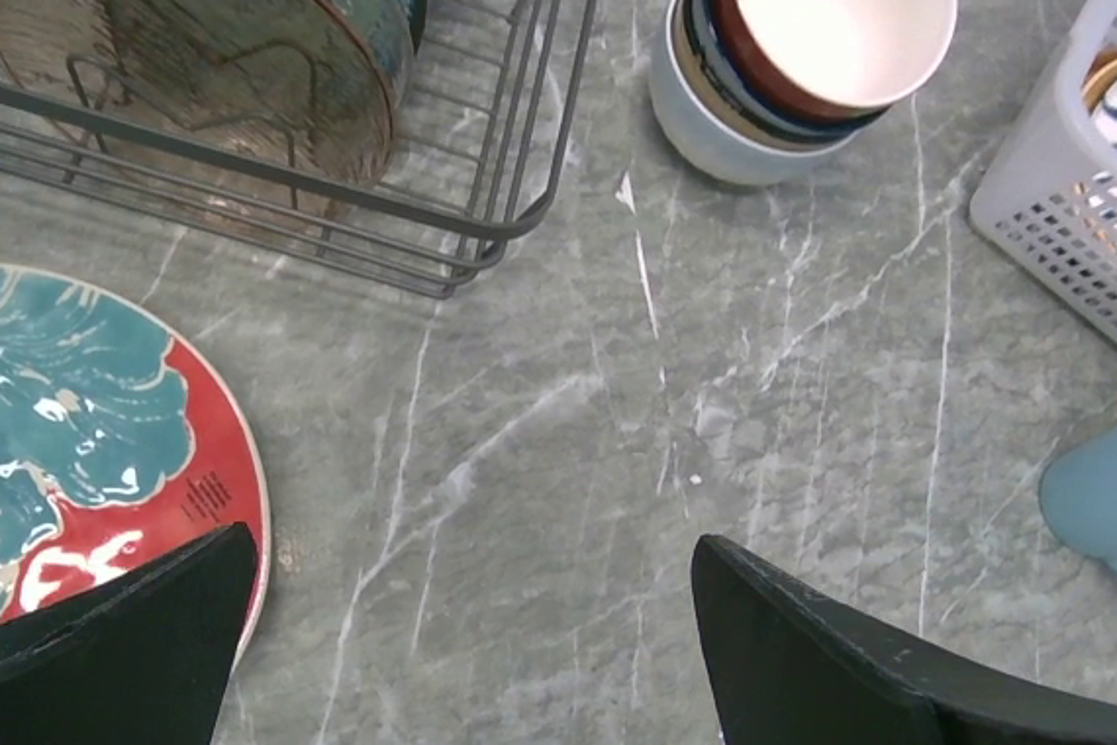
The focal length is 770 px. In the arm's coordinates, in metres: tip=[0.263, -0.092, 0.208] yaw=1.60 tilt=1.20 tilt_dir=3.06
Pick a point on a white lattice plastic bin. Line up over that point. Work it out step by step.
White lattice plastic bin: at (1049, 202)
Spot straight below the gripper: (368, 628)
Error right in the image ≈ 0.350 m
Error up in the image ≈ 0.236 m
Image right, in the arm's axes = (cos(yaw), sin(yaw)) = (cos(1.60), sin(1.60)) = (-0.029, 1.000)
Image up, in the arm's axes = (-sin(yaw), cos(yaw)) = (-1.000, -0.029)
Move = error right × image right + error up × image up = 0.350 × (-0.029, 1.000) + 0.236 × (-1.000, -0.029) = (-0.246, 0.343) m
New position = tip + move = (0.263, -0.092) + (-0.246, 0.343) = (0.017, 0.251) m
Distance to move = √((-0.246)² + 0.343²) = 0.422 m
Lined up to begin with (within 0.02 m)? 0.422 ≥ 0.02, so no
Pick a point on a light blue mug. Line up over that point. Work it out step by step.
Light blue mug: at (1084, 487)
Spot straight below the gripper: (368, 628)
Error right in the image ≈ 0.374 m
Error up in the image ≈ 0.083 m
Image right, in the arm's axes = (cos(yaw), sin(yaw)) = (cos(1.60), sin(1.60)) = (-0.029, 1.000)
Image up, in the arm's axes = (-sin(yaw), cos(yaw)) = (-1.000, -0.029)
Move = error right × image right + error up × image up = 0.374 × (-0.029, 1.000) + 0.083 × (-1.000, -0.029) = (-0.094, 0.372) m
New position = tip + move = (0.263, -0.092) + (-0.094, 0.372) = (0.169, 0.280) m
Distance to move = √((-0.094)² + 0.372²) = 0.384 m
Lined up to begin with (within 0.02 m)? 0.384 ≥ 0.02, so no
